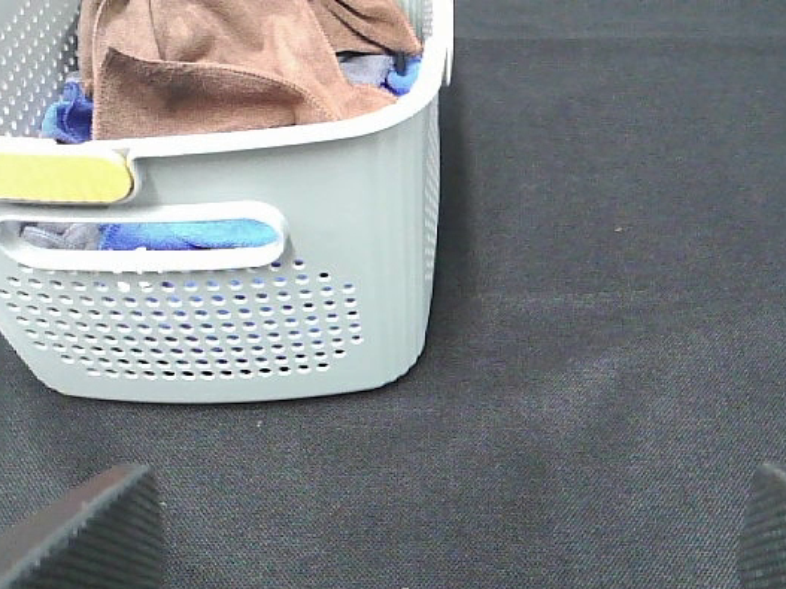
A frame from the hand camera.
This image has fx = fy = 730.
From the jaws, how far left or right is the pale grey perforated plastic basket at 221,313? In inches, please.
4.4 in left.
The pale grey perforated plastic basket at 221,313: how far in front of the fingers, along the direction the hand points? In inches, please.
Close to 9.4 in.
